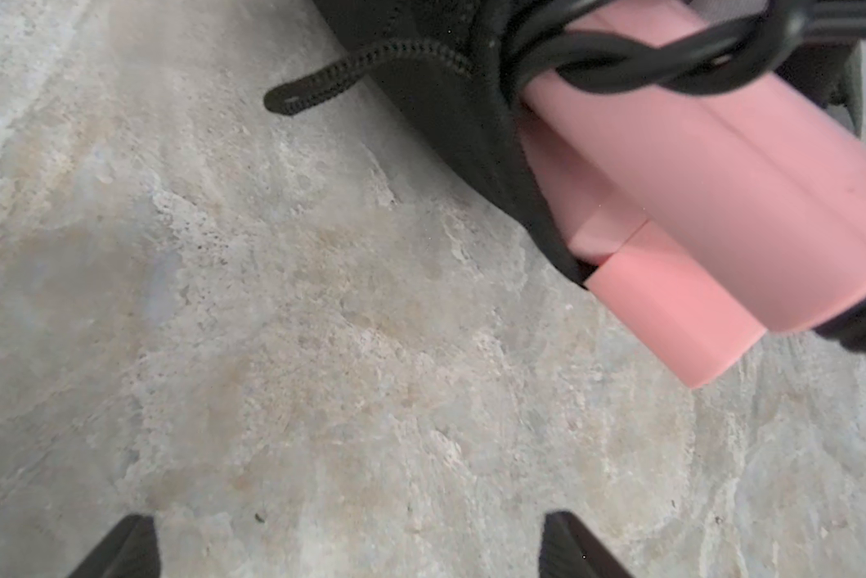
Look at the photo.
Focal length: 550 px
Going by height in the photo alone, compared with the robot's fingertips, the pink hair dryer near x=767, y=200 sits higher.
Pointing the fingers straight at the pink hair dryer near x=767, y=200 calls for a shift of 3 inches to the right and 2 inches up.
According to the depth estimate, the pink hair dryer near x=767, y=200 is 4 inches from the camera.
